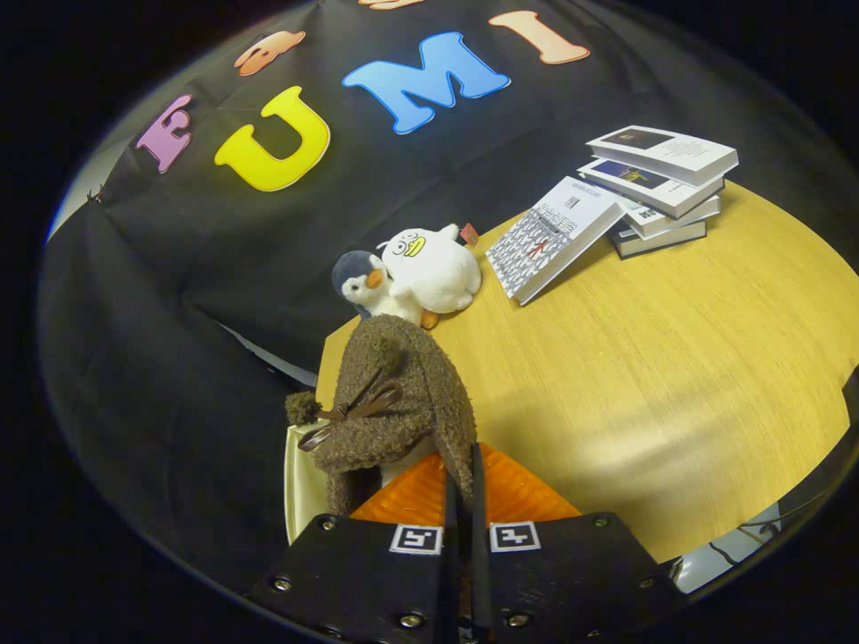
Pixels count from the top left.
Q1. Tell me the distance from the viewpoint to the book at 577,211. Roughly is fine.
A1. Approximately 40 cm.

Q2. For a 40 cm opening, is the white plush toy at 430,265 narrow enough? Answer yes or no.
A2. Yes.

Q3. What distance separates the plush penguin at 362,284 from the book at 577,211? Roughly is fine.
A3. Roughly 37 cm in a straight line.

